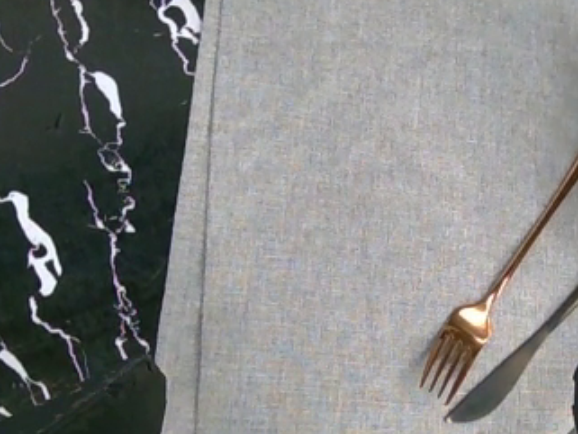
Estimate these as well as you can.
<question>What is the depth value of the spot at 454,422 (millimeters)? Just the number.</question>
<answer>347</answer>
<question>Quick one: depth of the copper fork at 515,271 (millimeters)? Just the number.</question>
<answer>370</answer>
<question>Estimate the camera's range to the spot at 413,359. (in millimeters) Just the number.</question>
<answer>354</answer>
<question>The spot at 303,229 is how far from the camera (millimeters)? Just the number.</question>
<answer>365</answer>
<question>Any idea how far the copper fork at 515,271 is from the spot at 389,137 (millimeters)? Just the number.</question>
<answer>100</answer>
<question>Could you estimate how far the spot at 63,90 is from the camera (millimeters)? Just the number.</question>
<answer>372</answer>
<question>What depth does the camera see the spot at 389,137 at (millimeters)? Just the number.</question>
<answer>384</answer>
